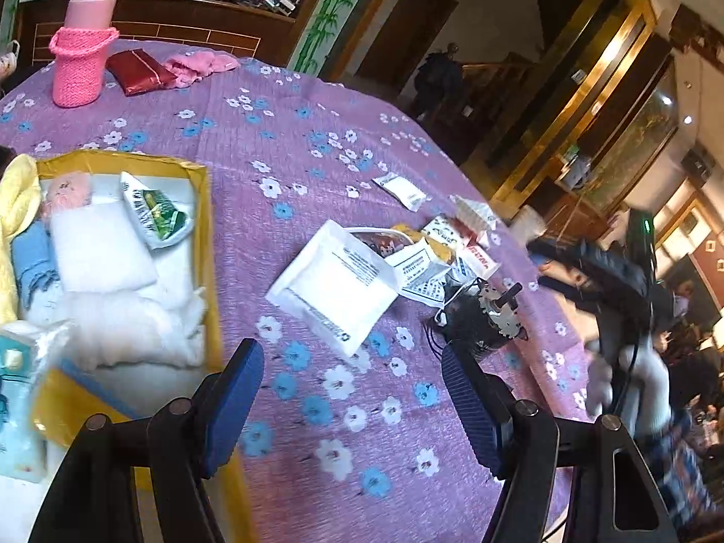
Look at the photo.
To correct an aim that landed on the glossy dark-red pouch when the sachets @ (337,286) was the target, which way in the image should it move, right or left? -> right
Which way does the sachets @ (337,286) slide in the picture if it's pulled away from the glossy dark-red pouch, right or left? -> right
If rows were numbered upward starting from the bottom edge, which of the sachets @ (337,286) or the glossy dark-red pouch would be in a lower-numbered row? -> the sachets
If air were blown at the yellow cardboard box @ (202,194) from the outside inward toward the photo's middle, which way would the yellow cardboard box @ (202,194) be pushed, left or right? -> right
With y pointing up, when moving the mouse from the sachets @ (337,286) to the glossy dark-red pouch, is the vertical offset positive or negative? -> positive
